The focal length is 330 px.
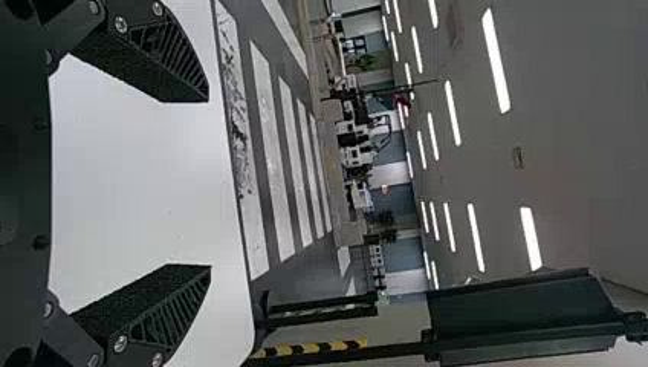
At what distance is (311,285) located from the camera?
13.759ft

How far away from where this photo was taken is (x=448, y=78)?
6.371m

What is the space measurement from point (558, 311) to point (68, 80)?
1757mm

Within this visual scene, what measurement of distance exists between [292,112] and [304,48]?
8.579 ft

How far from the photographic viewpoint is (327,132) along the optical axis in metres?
7.616

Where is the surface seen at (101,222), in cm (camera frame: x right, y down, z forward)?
(-23.2, 4.1, 33.6)

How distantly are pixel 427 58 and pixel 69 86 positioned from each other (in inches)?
332.38

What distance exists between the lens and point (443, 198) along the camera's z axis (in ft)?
28.095

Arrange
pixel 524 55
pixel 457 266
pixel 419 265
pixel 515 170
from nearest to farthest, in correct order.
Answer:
pixel 524 55 → pixel 515 170 → pixel 457 266 → pixel 419 265

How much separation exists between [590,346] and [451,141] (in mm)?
5939

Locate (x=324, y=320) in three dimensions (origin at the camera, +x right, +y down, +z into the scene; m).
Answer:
(-0.030, 0.919, 2.198)

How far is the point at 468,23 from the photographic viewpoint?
4865mm

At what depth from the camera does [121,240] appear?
1.170 feet

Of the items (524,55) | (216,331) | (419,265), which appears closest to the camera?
(216,331)

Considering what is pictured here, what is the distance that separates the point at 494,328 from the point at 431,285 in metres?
12.709

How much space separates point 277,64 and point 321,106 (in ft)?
8.305

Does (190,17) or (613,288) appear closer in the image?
(190,17)

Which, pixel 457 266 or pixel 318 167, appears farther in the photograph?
pixel 457 266

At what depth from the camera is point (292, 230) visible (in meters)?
3.796

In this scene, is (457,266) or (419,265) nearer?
(457,266)

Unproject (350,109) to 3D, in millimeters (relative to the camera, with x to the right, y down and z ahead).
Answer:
(603, -2039, 9319)

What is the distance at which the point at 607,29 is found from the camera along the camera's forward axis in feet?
7.301

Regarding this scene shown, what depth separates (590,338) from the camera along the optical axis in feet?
4.499
